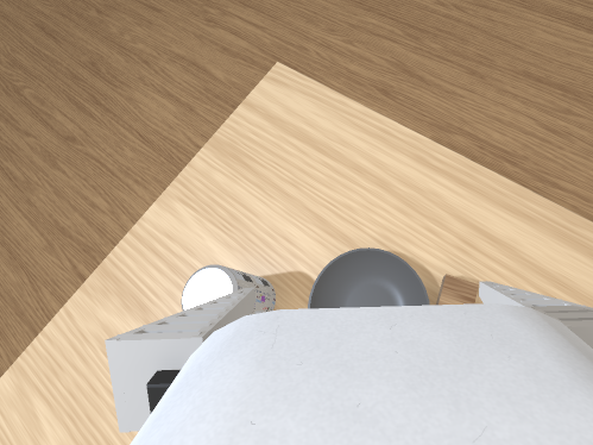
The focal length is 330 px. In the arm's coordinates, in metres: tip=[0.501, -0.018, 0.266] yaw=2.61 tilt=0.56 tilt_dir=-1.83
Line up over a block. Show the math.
Block: at (456, 292)
Spot straight below the gripper: (392, 310)
Gap right in the picture ≈ 0.079 m
Gap up in the picture ≈ 0.016 m
Picture right, in the arm's axes = (cos(yaw), sin(yaw)) = (cos(2.61), sin(2.61)) = (-0.862, 0.507)
Picture up, in the arm's axes = (-sin(yaw), cos(yaw)) = (-0.507, -0.862)
Move = gap right · picture right + gap up · picture up = 0.079 · (-0.862, 0.507) + 0.016 · (-0.507, -0.862) = (-0.076, 0.026) m
Target = tip + move = (0.501, -0.018) + (-0.076, 0.026) = (0.425, 0.008) m
Distance to move = √((-0.076)² + 0.026²) = 0.080 m
Lined up before the move (within 0.02 m)? 0.080 ≥ 0.02, so no
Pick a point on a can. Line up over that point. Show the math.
Can: at (225, 283)
Spot straight below the gripper: (392, 310)
Gap right in the picture ≈ -0.174 m
Gap up in the picture ≈ 0.030 m
Picture right, in the arm's axes = (cos(yaw), sin(yaw)) = (cos(2.61), sin(2.61)) = (-0.862, 0.507)
Picture up, in the arm's axes = (-sin(yaw), cos(yaw)) = (-0.507, -0.862)
Move = gap right · picture right + gap up · picture up = -0.174 · (-0.862, 0.507) + 0.030 · (-0.507, -0.862) = (0.135, -0.114) m
Target = tip + move = (0.501, -0.018) + (0.135, -0.114) = (0.636, -0.132) m
Distance to move = √(0.135² + (-0.114)²) = 0.177 m
Lined up before the move (within 0.02 m)? 0.177 ≥ 0.02, so no
